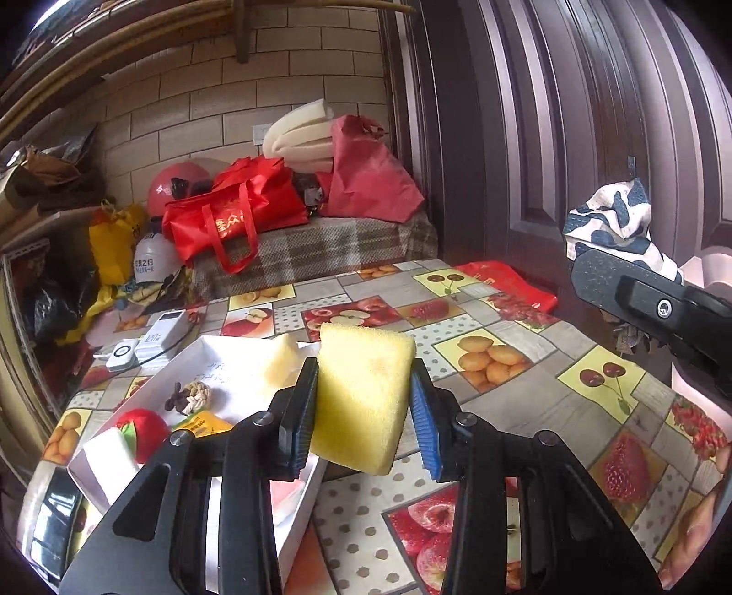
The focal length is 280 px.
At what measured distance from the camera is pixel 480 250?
0.91 metres

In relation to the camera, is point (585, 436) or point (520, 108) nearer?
point (585, 436)

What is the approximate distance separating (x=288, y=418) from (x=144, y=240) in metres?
0.96

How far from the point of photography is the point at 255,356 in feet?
1.16

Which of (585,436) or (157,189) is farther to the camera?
(157,189)

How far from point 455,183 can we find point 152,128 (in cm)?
115.8

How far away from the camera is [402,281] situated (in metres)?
0.62

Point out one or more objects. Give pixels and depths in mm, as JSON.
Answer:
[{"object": "sponge", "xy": [362, 394], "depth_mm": 105}, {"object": "table", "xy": [526, 366], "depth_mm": 320}]

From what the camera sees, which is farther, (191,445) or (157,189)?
(157,189)

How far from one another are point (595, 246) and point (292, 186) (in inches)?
31.14

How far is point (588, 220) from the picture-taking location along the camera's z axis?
7.4 centimetres

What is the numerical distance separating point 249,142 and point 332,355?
1074mm

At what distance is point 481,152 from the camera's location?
0.79 metres

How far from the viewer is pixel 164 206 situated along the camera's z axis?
66.8 centimetres

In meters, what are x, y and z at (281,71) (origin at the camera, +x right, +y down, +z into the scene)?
(-0.323, -0.905, 0.812)

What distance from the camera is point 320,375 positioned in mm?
110

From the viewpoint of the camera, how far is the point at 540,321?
0.41m

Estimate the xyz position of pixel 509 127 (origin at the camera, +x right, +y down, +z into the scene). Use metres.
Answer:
(0.447, -0.523, 0.655)
